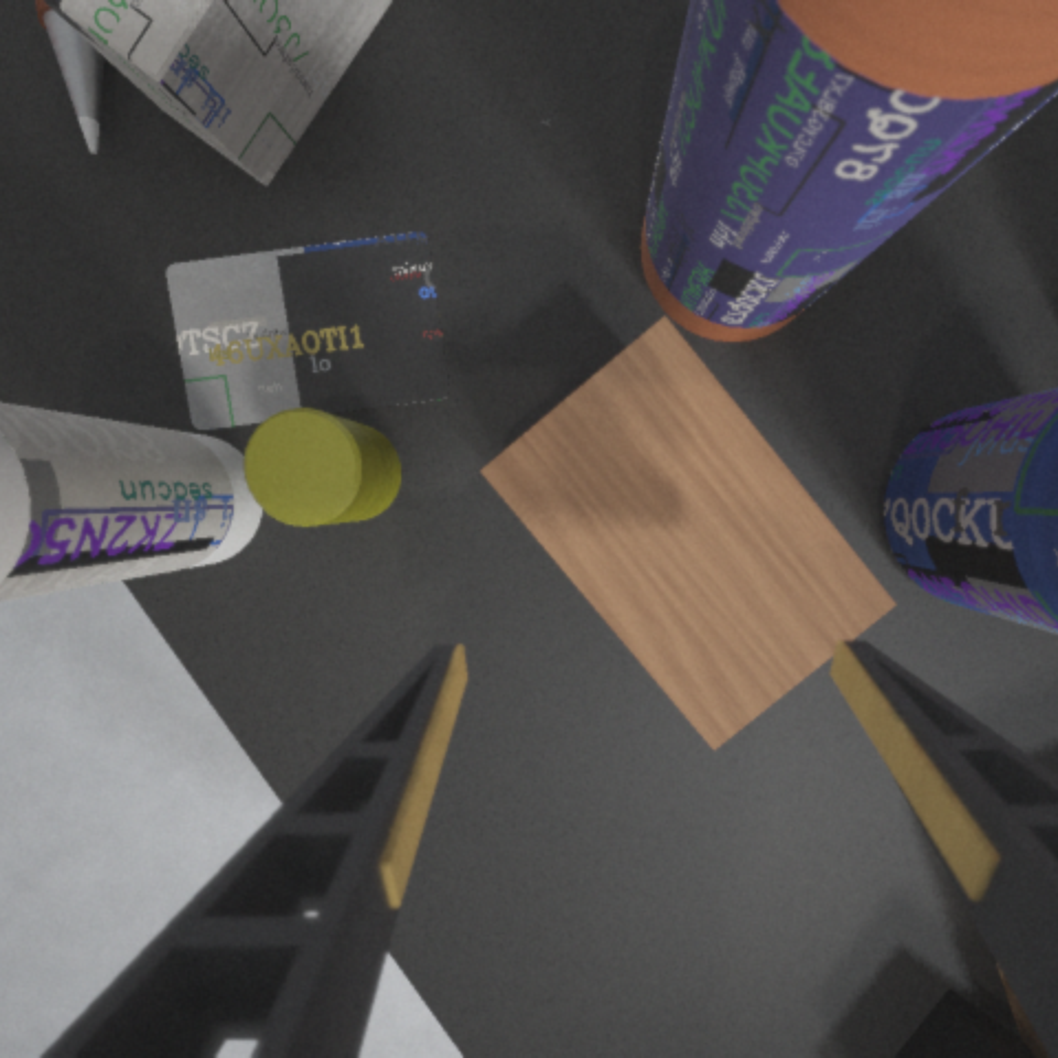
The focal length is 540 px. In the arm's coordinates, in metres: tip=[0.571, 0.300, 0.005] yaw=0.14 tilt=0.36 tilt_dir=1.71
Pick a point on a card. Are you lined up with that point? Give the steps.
Card: at (309, 329)
Spot straight below the gripper: (628, 605)
Gap right in the image ≈ -0.101 m
Gap up in the image ≈ 0.082 m
Image right, in the arm's axes = (cos(yaw), sin(yaw)) = (cos(0.14), sin(0.14)) = (0.990, 0.140)
Image up, in the arm's axes = (-sin(yaw), cos(yaw)) = (-0.140, 0.990)
Move = gap right × image right + gap up × image up = -0.101 × (0.990, 0.140) + 0.082 × (-0.140, 0.990) = (-0.111, 0.067) m
New position = tip + move = (0.571, 0.300) + (-0.111, 0.067) = (0.460, 0.367) m
Distance to move = √((-0.111)² + 0.067²) = 0.130 m
Lined up (within 0.02 m)? 0.130 ≥ 0.02, so no
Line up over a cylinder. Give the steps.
Cylinder: at (320, 468)
Spot straight below the gripper: (628, 605)
Gap right in the image ≈ -0.082 m
Gap up in the image ≈ 0.035 m
Image right, in the arm's axes = (cos(yaw), sin(yaw)) = (cos(0.14), sin(0.14)) = (0.990, 0.140)
Image up, in the arm's axes = (-sin(yaw), cos(yaw)) = (-0.140, 0.990)
Move = gap right × image right + gap up × image up = -0.082 × (0.990, 0.140) + 0.035 × (-0.140, 0.990) = (-0.086, 0.023) m
New position = tip + move = (0.571, 0.300) + (-0.086, 0.023) = (0.485, 0.323) m
Distance to move = √((-0.086)² + 0.023²) = 0.089 m
Lined up to begin with (within 0.02 m)? 0.089 ≥ 0.02, so no
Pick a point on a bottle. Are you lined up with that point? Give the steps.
Bottle: at (45, 501)
Spot straight below the gripper: (628, 605)
Gap right in the image ≈ -0.118 m
Gap up in the image ≈ 0.027 m
Image right, in the arm's axes = (cos(yaw), sin(yaw)) = (cos(0.14), sin(0.14)) = (0.990, 0.140)
Image up, in the arm's axes = (-sin(yaw), cos(yaw)) = (-0.140, 0.990)
Move = gap right × image right + gap up × image up = -0.118 × (0.990, 0.140) + 0.027 × (-0.140, 0.990) = (-0.121, 0.010) m
New position = tip + move = (0.571, 0.300) + (-0.121, 0.010) = (0.450, 0.310) m
Distance to move = √((-0.121)² + 0.010²) = 0.121 m
Lined up (within 0.02 m)? 0.121 ≥ 0.02, so no
